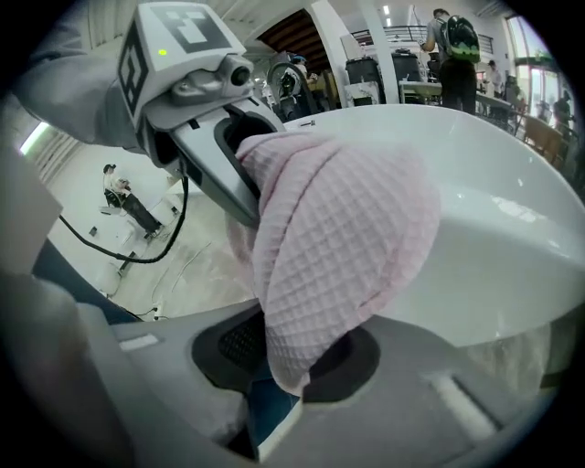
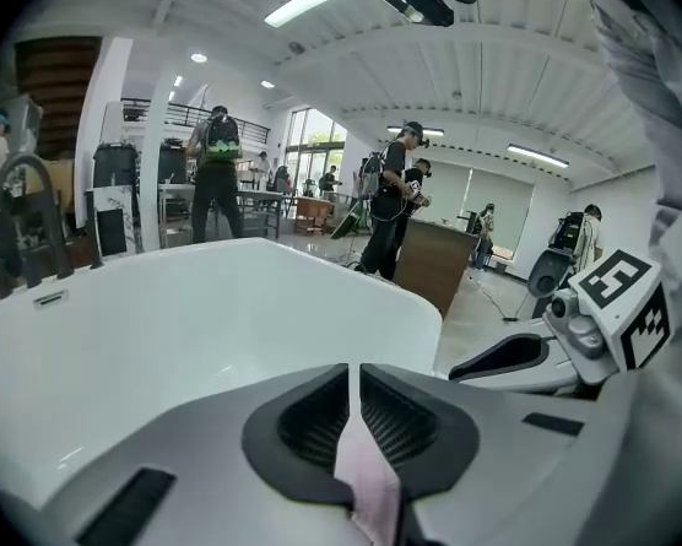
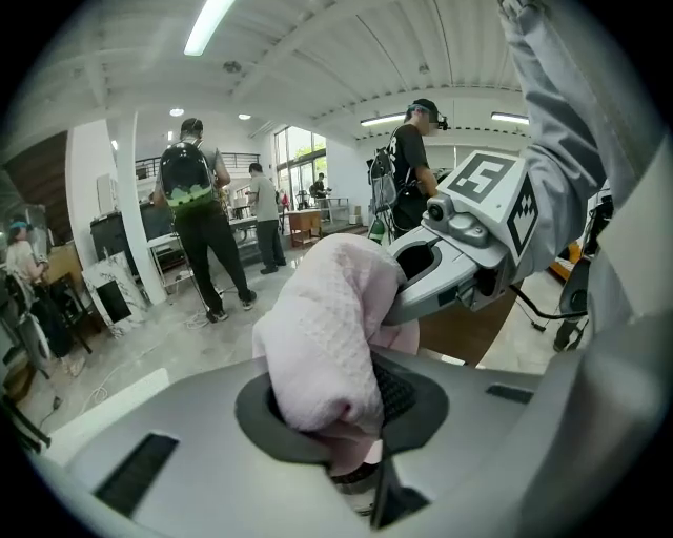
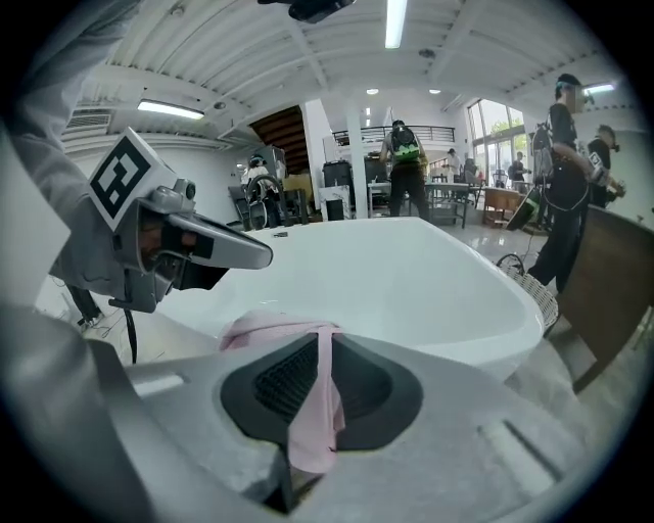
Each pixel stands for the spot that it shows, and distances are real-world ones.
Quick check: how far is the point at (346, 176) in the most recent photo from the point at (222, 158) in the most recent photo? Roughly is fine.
approximately 360 centimeters

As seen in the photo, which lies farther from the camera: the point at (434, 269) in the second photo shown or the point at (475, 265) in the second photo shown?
the point at (475, 265) in the second photo shown

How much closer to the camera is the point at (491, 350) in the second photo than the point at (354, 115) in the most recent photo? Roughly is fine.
195 centimeters

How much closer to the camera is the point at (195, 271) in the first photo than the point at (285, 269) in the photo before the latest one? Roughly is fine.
125 centimeters

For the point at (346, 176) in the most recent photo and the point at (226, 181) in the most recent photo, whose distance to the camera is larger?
the point at (226, 181) in the most recent photo

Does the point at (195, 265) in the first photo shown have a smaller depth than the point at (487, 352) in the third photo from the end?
nope

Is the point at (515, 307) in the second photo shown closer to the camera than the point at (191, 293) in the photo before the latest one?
nope

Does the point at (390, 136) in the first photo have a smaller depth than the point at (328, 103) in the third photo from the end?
yep

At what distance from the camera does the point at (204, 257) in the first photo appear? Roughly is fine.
approximately 111 centimeters

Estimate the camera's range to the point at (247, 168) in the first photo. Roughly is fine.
approximately 12 centimeters

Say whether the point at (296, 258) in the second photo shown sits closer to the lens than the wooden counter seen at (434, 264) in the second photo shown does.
yep

